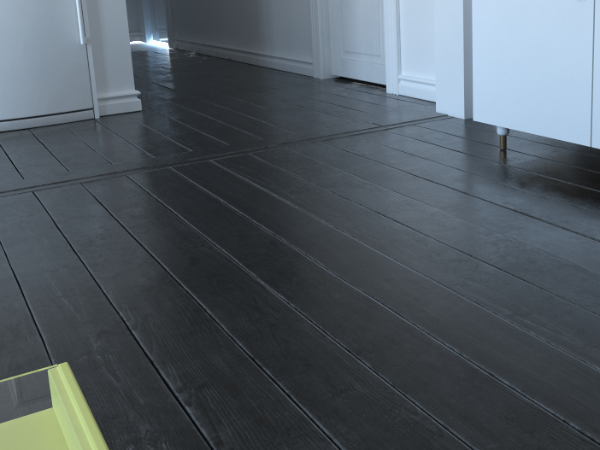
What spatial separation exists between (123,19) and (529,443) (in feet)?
11.7

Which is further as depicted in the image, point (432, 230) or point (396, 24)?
point (396, 24)

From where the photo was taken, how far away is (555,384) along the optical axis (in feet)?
4.57

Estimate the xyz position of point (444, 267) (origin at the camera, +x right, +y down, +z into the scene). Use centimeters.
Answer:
(36, 11, 192)

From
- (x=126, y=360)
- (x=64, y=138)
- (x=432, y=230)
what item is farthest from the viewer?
(x=64, y=138)

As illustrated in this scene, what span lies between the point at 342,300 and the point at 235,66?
4.62 m

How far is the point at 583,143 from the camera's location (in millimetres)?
2521

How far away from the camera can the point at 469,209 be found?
2.34m

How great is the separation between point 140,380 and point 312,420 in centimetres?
36

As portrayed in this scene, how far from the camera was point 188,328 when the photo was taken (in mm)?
1695

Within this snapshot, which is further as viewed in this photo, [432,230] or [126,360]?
[432,230]

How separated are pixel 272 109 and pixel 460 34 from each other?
1.15m

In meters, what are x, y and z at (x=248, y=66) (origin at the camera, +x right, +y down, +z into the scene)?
(-0.43, -1.30, 6.07)

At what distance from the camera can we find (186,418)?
137 centimetres

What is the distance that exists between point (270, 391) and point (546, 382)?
502 mm

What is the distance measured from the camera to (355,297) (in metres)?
1.79

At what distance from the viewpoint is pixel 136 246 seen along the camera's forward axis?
2208 mm

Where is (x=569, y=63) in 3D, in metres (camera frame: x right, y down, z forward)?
(0.92, -0.55, 2.49)

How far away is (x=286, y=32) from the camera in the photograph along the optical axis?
5.52m

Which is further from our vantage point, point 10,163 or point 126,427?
point 10,163

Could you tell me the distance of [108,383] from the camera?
1499 millimetres

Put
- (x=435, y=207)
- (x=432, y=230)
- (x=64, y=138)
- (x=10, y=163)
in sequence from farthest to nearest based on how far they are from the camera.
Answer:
(x=64, y=138) → (x=10, y=163) → (x=435, y=207) → (x=432, y=230)

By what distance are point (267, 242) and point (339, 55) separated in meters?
3.10
